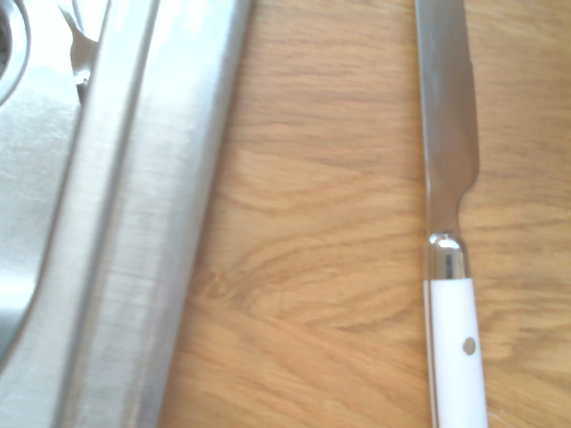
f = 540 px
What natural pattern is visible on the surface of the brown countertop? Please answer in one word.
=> Woodgrain
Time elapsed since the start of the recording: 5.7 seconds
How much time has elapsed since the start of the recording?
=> 5.7 seconds
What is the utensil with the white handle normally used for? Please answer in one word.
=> Cutting
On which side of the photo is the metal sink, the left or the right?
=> On the left side
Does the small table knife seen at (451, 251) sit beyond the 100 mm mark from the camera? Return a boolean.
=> true
